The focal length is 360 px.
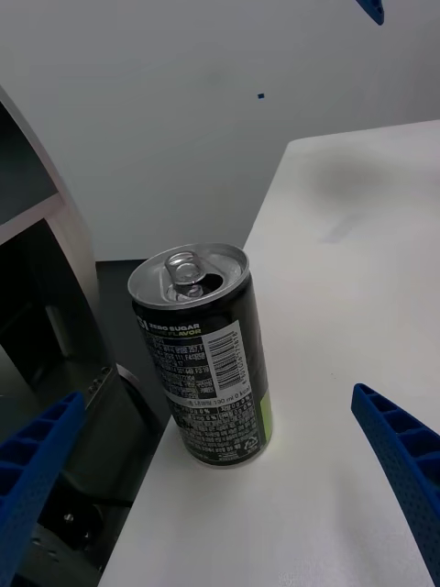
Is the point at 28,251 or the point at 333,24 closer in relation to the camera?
the point at 28,251

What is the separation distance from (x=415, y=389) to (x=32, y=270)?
0.295 metres

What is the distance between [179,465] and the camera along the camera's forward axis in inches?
7.22

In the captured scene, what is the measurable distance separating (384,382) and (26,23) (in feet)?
5.509

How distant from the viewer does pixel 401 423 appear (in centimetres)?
11.6

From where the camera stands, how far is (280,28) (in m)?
1.201

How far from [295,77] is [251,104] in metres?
0.177

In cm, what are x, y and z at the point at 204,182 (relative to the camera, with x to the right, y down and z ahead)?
(-4.8, -48.4, 154.0)

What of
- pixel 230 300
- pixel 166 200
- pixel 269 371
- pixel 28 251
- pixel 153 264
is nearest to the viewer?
pixel 230 300

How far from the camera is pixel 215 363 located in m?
0.145

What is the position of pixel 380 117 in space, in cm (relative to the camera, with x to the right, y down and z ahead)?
(61.0, -66.1, 132.1)

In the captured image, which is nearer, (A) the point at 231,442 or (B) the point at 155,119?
(A) the point at 231,442

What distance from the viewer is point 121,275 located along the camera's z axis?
1761 millimetres

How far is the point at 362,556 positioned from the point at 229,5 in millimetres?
1491

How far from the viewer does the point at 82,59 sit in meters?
1.322

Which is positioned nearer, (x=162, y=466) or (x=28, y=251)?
(x=162, y=466)

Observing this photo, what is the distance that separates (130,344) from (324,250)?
1.091 metres

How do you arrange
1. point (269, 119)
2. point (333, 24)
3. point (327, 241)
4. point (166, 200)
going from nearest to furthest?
point (327, 241) → point (333, 24) → point (269, 119) → point (166, 200)

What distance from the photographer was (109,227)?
1711 mm

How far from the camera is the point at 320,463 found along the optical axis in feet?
0.578

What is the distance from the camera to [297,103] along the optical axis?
1.330 meters

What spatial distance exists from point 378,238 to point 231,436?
0.922 feet

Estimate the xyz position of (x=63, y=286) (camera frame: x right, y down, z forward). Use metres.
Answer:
(-0.127, -0.008, 0.300)
